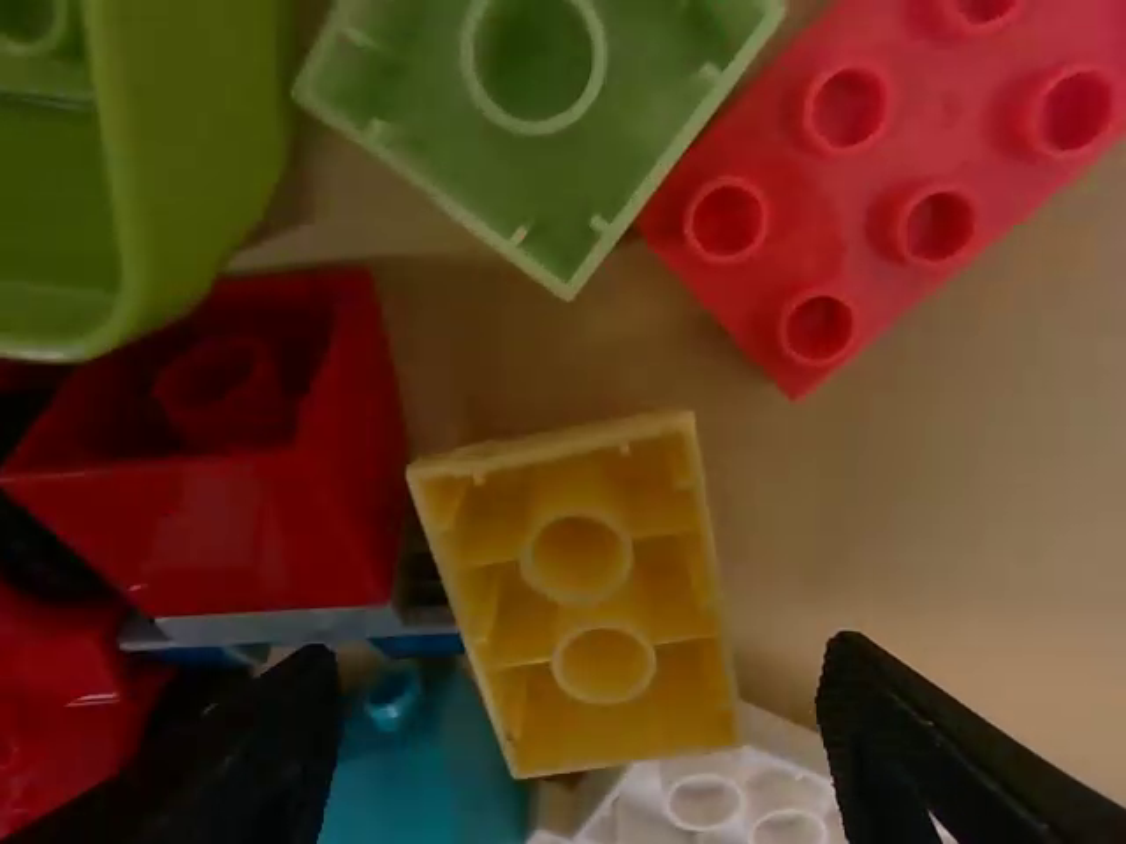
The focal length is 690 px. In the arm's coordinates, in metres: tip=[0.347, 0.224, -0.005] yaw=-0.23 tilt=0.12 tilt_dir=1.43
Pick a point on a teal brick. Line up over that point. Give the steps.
Teal brick: at (424, 758)
Where the gripper would land: (581, 677)
Offset right in the image ≈ -0.023 m
Offset up in the image ≈ -0.017 m
Image right, in the arm's axes = (cos(yaw), sin(yaw)) = (cos(-0.23), sin(-0.23)) = (0.974, -0.228)
Image up, in the arm's axes = (-sin(yaw), cos(yaw)) = (0.228, 0.974)
Move = offset right × image right + offset up × image up = -0.023 × (0.974, -0.228) + (-0.017) × (0.228, 0.974) = (-0.026, -0.011) m
New position = tip + move = (0.347, 0.224) + (-0.026, -0.011) = (0.321, 0.213) m
Distance to move = √((-0.026)² + (-0.011)²) = 0.028 m
Lined up already (within 0.02 m)? 0.028 ≥ 0.02, so no
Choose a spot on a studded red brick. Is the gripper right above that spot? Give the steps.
Studded red brick: at (898, 159)
Where the gripper would land: (581, 677)
Offset right in the image ≈ 0.036 m
Offset up in the image ≈ 0.067 m
Image right, in the arm's axes = (cos(yaw), sin(yaw)) = (cos(-0.23), sin(-0.23)) = (0.974, -0.228)
Image up, in the arm's axes = (-sin(yaw), cos(yaw)) = (0.228, 0.974)
Move = offset right × image right + offset up × image up = 0.036 × (0.974, -0.228) + 0.067 × (0.228, 0.974) = (0.050, 0.057) m
New position = tip + move = (0.347, 0.224) + (0.050, 0.057) = (0.397, 0.281) m
Distance to move = √(0.050² + 0.057²) = 0.076 m
Lined up (within 0.02 m)? 0.076 ≥ 0.02, so no
